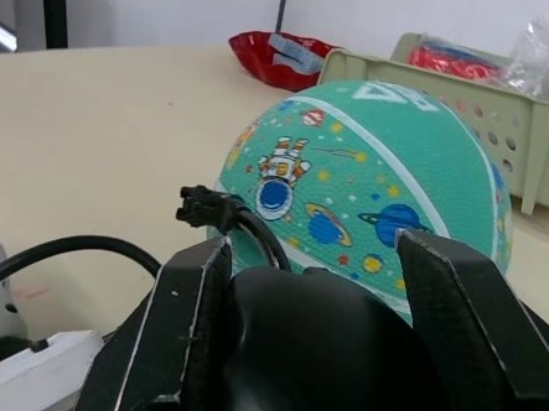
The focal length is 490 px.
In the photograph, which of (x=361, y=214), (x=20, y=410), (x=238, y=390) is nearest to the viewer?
(x=238, y=390)

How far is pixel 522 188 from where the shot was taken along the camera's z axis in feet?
1.588

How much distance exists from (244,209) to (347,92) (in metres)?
0.089

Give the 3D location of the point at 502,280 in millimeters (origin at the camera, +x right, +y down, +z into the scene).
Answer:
(33, 11, 70)

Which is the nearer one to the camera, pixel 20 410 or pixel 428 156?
pixel 20 410

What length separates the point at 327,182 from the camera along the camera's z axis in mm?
213

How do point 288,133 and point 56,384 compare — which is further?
point 288,133

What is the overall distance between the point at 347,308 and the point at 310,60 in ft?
2.347

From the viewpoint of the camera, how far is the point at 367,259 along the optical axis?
0.674 ft

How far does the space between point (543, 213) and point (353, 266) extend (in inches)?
14.91

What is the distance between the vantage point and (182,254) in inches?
3.30

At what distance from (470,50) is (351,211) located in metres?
0.552

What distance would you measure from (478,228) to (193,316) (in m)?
0.184

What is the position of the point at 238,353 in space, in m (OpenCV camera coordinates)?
(-0.005, 0.021, 0.069)

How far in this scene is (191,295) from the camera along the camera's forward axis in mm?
70

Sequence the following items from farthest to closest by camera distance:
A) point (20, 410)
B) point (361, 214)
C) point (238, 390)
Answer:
point (361, 214)
point (20, 410)
point (238, 390)

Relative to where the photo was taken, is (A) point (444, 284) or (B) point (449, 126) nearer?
(A) point (444, 284)

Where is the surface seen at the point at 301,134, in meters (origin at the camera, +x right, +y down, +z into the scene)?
(0.013, -0.033, 0.228)

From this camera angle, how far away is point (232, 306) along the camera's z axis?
76 mm

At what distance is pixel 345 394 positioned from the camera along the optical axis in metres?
0.067

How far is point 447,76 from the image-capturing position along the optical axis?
49.3cm

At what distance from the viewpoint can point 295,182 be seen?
0.719 ft
